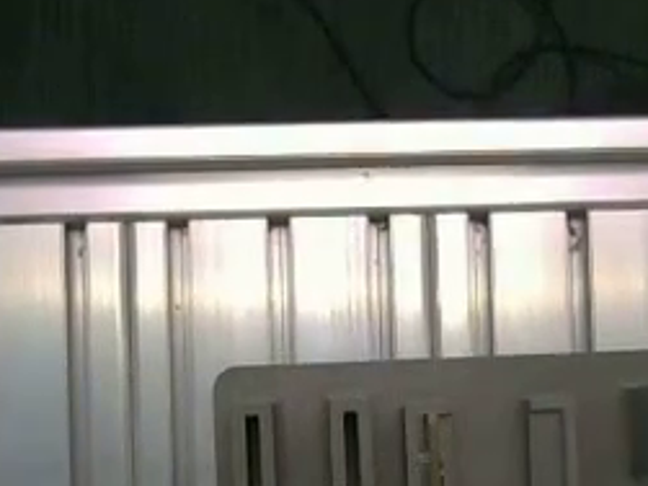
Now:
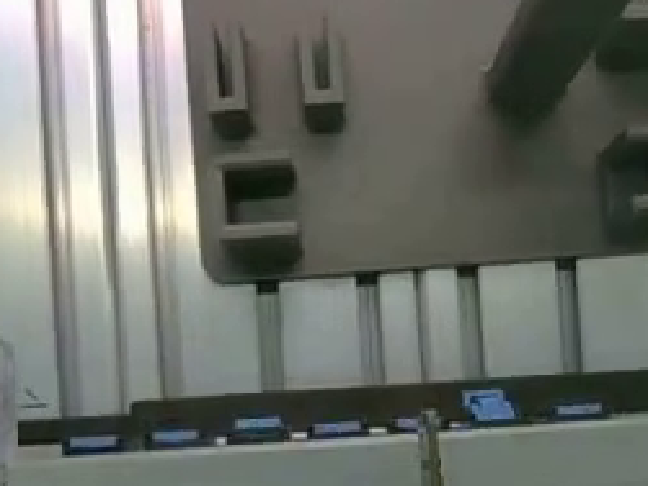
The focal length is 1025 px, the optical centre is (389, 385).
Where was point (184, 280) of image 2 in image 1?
out of view
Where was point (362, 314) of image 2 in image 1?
out of view
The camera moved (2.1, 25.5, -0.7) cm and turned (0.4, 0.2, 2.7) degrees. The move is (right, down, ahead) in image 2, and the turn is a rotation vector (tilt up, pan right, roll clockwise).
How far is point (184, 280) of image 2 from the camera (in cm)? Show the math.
In image 1: out of view, so can't triangulate
Depth ≈ 40.3 cm
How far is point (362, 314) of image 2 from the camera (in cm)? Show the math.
In image 1: out of view, so can't triangulate
Depth ≈ 40.7 cm
